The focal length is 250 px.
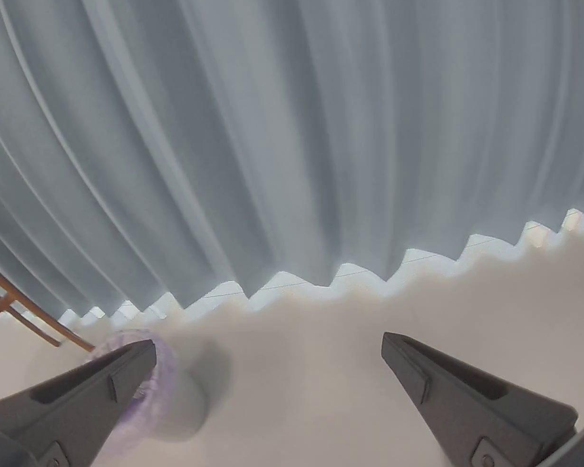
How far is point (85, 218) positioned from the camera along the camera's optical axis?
524mm

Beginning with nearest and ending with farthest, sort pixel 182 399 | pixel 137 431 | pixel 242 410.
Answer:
pixel 137 431 → pixel 182 399 → pixel 242 410

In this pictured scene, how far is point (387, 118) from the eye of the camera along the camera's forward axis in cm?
38.1

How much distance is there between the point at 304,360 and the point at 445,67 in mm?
673

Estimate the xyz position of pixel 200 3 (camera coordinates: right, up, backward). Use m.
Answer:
(-0.139, 0.367, -0.281)

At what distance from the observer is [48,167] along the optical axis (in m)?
0.413

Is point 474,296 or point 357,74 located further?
point 474,296

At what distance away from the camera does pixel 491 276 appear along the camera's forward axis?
0.562 meters

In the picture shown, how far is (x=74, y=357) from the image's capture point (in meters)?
0.672

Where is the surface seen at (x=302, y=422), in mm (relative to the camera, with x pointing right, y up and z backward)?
(29, -405, -454)

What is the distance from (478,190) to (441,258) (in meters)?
0.248

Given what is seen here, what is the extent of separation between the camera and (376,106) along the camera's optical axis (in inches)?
14.87

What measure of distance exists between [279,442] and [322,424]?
99 mm

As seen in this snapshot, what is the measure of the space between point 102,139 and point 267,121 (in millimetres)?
351

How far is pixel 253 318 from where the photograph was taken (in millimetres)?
676

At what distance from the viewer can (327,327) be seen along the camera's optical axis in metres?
0.608

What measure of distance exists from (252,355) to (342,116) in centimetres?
59.0

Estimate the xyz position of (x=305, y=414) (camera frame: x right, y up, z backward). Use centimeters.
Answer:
(3.4, -39.4, -46.5)

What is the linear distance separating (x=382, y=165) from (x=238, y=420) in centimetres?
63.4

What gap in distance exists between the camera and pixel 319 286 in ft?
2.319

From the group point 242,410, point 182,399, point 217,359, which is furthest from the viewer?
point 217,359

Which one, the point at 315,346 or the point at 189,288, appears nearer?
the point at 315,346

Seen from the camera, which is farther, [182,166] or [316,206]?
[316,206]
